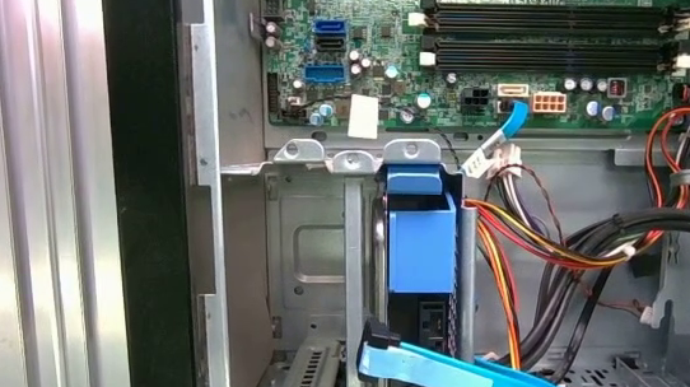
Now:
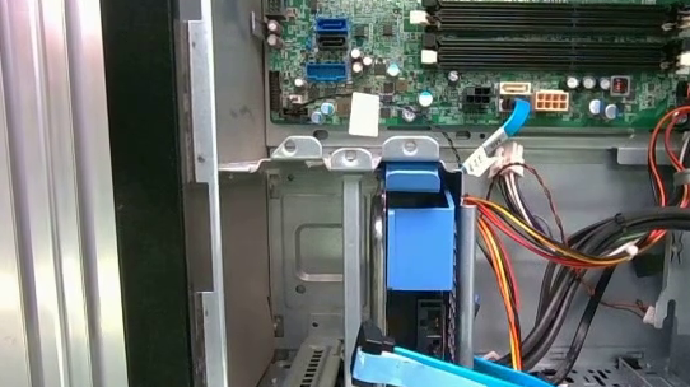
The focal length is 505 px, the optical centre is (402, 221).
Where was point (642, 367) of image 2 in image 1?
[639, 366]
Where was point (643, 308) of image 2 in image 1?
[640, 308]
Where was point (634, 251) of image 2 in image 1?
[632, 252]
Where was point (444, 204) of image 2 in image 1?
[446, 206]
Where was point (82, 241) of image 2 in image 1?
[79, 242]
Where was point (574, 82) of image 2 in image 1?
[572, 83]
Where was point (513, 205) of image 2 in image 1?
[511, 207]
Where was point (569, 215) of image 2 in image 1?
[567, 216]
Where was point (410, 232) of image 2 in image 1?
[412, 234]
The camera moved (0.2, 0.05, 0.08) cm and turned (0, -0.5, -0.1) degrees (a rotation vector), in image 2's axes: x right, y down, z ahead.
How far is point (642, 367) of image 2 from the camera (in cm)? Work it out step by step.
In image 1: (639, 366)
Lens distortion: small
Without the rotation = (639, 366) rotated by (0, 0.5, 0.1) degrees = (644, 367)
Parallax in x = 644 - 642 = 2 px, too small to triangulate
Estimated depth ~ 32.8 cm
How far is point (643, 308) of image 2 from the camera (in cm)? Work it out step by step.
In image 1: (640, 308)
Lens distortion: small
Without the rotation = (640, 308) rotated by (0, 0.5, 0.1) degrees = (645, 309)
Parallax in x = 645 - 643 = 2 px, too small to triangulate
Estimated depth ~ 32.8 cm
